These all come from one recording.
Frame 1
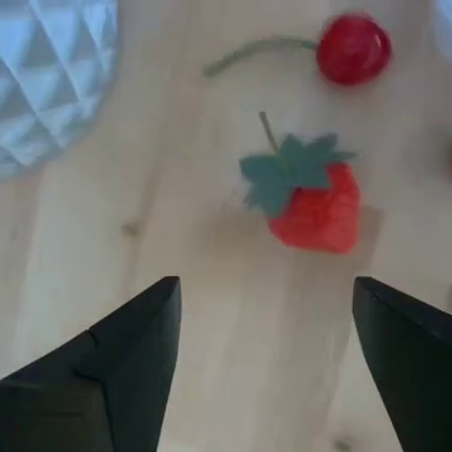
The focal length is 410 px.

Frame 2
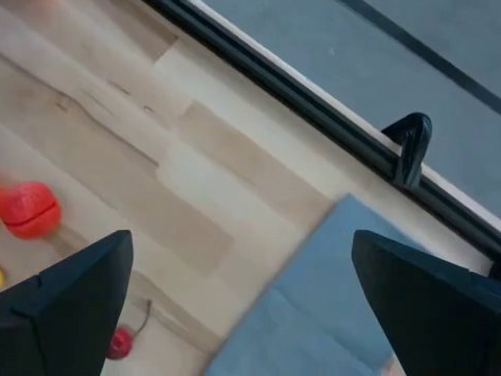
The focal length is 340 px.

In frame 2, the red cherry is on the left.
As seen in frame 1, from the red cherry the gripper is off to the left.
